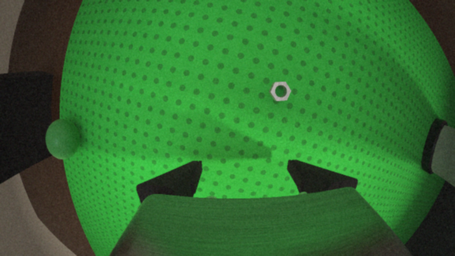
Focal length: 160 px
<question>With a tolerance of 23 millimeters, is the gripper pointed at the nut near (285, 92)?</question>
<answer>No</answer>
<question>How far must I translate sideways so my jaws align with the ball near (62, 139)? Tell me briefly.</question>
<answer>Maybe 168 millimeters left.</answer>
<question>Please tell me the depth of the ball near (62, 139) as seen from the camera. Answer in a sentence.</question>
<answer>The camera is 98 millimeters from the ball near (62, 139).</answer>
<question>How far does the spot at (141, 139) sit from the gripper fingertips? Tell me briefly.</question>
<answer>Around 88 millimeters, I'd say.</answer>
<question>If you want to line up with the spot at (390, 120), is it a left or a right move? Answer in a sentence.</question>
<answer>That's right.</answer>
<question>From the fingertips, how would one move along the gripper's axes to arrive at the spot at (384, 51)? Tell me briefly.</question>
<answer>Approximately 139 millimeters right, 101 millimeters up and 13 millimeters forward.</answer>
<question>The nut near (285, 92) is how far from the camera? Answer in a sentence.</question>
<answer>Its depth is about 108 millimeters.</answer>
